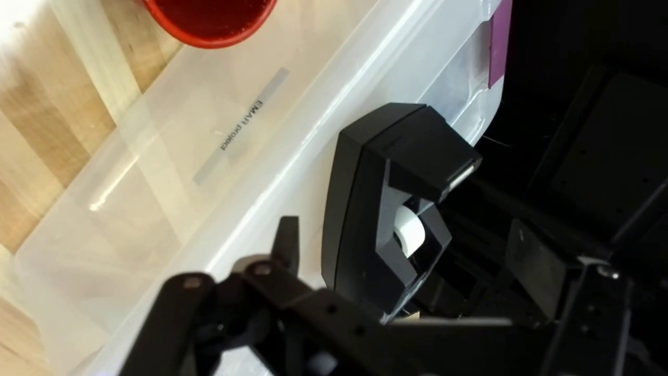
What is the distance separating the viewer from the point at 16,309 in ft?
0.979

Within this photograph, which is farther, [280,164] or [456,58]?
[456,58]

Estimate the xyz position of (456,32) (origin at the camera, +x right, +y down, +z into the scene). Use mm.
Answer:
(83, -106, 261)

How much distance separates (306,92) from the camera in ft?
0.645

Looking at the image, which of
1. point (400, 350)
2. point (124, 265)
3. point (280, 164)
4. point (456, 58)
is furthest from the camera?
point (124, 265)

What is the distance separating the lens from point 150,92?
28.4 cm

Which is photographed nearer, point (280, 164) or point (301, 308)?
point (301, 308)

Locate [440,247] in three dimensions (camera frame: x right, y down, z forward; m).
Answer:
(0.072, 0.040, 0.261)

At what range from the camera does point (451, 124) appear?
36.3cm

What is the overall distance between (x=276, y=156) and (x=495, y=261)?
2.721ft

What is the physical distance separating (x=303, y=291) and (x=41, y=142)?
9.79 inches

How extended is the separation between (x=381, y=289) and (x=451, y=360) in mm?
176

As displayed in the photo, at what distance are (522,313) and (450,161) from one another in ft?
2.944

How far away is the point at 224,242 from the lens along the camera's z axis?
190 mm

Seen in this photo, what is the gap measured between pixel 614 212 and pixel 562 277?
676 mm

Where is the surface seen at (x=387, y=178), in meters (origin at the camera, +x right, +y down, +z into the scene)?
(0.027, -0.005, 0.199)

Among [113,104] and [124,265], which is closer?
[113,104]

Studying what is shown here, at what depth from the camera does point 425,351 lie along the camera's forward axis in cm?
7.9

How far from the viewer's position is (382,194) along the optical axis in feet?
0.675

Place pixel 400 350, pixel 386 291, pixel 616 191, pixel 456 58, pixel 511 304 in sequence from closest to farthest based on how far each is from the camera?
pixel 400 350, pixel 386 291, pixel 456 58, pixel 616 191, pixel 511 304

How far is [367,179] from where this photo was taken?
20.5 centimetres

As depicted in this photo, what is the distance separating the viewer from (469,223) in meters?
0.888

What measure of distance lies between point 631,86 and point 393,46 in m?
0.530
